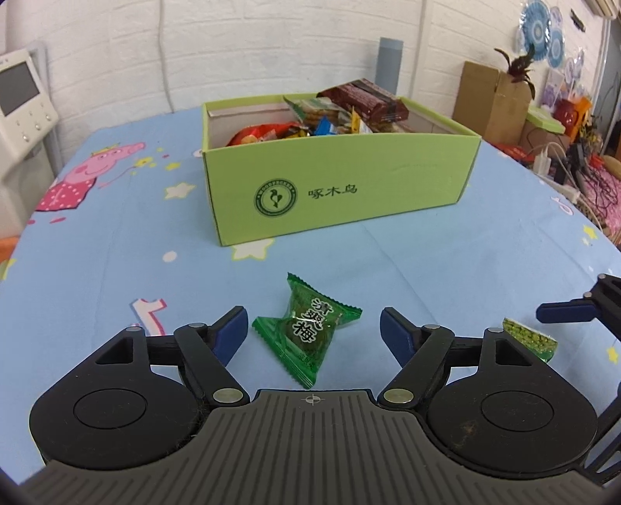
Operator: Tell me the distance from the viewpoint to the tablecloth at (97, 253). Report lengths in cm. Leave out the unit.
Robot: 22.6
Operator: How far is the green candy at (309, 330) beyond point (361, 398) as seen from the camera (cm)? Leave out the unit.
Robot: 10.1
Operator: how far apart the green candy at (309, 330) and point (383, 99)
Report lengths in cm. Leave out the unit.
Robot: 23.8
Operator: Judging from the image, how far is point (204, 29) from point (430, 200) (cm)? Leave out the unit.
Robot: 58.2
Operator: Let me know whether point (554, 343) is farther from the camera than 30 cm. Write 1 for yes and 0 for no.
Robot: 0
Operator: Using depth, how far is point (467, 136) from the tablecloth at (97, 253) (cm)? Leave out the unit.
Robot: 39.8
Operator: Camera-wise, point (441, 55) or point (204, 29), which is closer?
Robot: point (204, 29)
